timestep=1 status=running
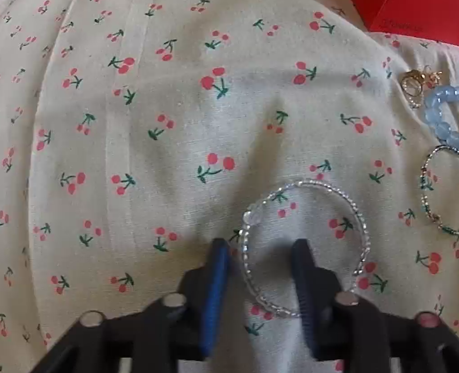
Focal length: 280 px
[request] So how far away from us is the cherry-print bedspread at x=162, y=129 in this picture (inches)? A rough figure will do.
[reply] 5
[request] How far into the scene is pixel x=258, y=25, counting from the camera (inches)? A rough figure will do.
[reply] 6
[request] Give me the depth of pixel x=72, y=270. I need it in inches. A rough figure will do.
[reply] 5
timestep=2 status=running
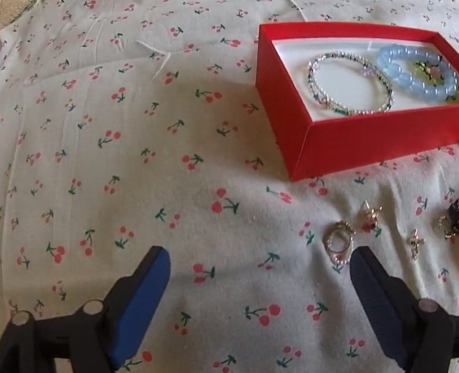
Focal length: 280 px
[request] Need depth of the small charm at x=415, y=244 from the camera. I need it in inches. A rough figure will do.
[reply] 6
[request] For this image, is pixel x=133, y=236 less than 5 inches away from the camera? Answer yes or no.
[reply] no
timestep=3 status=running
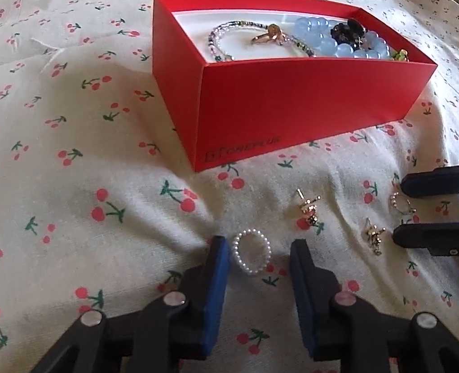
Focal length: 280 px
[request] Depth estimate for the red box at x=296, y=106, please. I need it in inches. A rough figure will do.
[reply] 5
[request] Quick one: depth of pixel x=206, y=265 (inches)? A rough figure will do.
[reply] 4
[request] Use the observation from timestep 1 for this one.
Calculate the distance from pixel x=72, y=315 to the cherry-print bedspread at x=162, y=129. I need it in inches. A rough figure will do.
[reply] 4
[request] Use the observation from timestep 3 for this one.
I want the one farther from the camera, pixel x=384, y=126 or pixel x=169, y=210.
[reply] pixel x=384, y=126
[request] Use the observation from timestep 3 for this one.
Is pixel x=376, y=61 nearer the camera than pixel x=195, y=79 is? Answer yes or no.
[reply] no
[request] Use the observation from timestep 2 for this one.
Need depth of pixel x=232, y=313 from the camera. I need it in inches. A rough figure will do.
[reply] 5
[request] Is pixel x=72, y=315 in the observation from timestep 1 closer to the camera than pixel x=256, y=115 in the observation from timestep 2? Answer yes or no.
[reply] yes
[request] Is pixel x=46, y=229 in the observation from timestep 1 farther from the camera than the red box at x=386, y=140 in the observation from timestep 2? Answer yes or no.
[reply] no
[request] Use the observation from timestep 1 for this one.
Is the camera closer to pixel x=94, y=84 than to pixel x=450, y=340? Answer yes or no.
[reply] no
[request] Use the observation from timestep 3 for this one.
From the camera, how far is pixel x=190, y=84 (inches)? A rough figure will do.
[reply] 4
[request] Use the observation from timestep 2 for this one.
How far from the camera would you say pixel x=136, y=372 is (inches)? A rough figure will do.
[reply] 5
